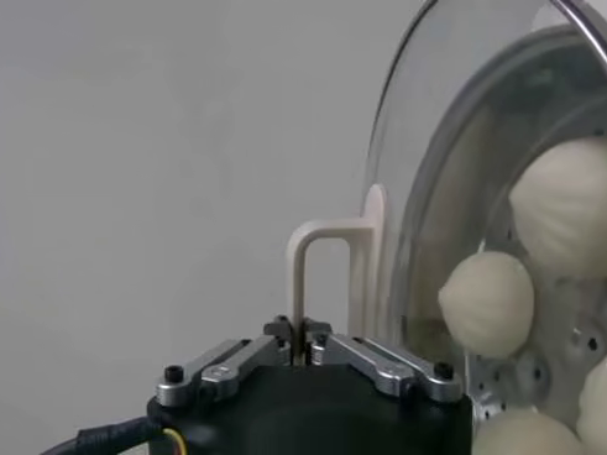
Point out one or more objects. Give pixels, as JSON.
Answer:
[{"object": "glass lid", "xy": [419, 148]}]

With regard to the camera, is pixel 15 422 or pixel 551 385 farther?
pixel 15 422

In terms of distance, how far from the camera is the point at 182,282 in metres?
0.53

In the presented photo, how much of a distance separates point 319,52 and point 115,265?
37.8 cm

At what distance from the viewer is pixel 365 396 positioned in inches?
6.06

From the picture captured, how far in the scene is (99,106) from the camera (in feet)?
1.61

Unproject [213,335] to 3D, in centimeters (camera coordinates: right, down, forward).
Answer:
(-12.2, 14.6, 53.8)

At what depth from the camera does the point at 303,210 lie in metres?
0.53

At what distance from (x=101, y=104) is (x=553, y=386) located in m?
0.53

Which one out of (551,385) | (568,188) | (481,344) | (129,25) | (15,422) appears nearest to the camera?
(568,188)

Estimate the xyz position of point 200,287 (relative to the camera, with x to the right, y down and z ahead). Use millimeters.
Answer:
(-137, 79, 528)

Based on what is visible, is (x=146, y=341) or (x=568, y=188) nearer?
(x=568, y=188)

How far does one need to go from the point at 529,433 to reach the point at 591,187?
0.14 m

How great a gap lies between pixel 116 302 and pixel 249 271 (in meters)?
0.18

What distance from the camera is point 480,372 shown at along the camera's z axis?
334 millimetres

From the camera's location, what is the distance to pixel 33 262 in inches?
19.85

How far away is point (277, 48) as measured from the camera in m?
0.51

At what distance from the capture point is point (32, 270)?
50.5 cm
